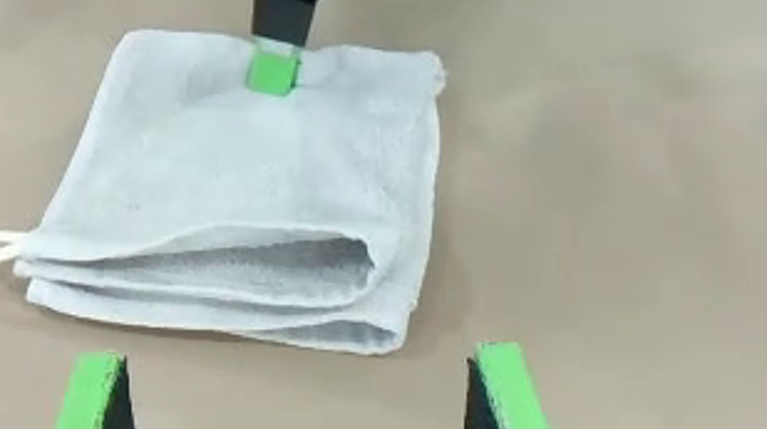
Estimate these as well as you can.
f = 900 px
Does the towel stretch wider than 50 cm? Return a boolean.
false

Along the viewing direction, how far away is the towel? Round it.
45 cm, roughly.

